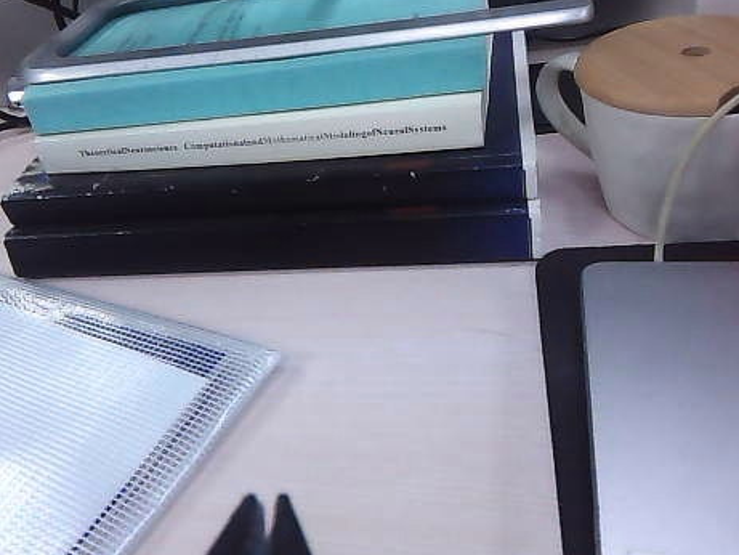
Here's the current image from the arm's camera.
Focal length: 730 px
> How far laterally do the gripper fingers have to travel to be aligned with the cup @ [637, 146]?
The off-center distance of the cup @ [637, 146] from the gripper centerline is 0.139 metres right.
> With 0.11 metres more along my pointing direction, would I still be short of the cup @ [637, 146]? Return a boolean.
true
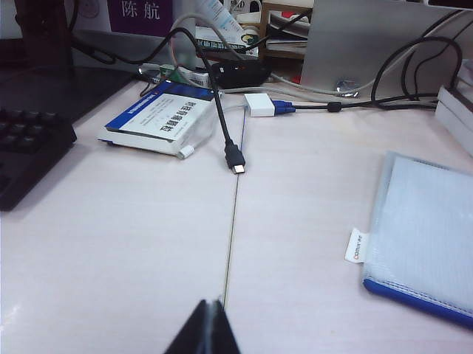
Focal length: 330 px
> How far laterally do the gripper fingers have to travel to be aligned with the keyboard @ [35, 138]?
The off-center distance of the keyboard @ [35, 138] from the gripper centerline is 0.210 metres left.
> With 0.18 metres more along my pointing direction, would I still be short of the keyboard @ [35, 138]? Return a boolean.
true
